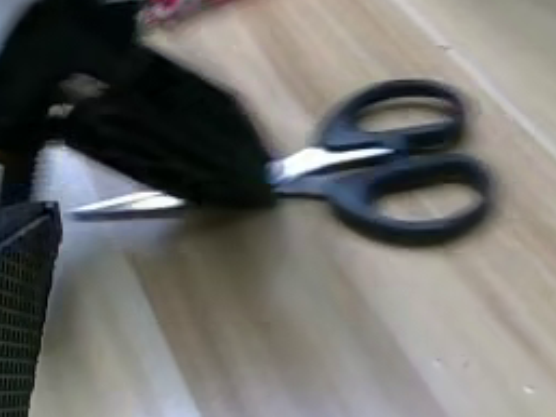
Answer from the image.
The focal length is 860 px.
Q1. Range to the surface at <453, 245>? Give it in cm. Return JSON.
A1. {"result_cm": 25.7}

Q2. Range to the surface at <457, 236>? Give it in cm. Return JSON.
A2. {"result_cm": 25.8}

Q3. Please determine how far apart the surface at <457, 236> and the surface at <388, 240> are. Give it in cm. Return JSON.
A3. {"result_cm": 2.1}

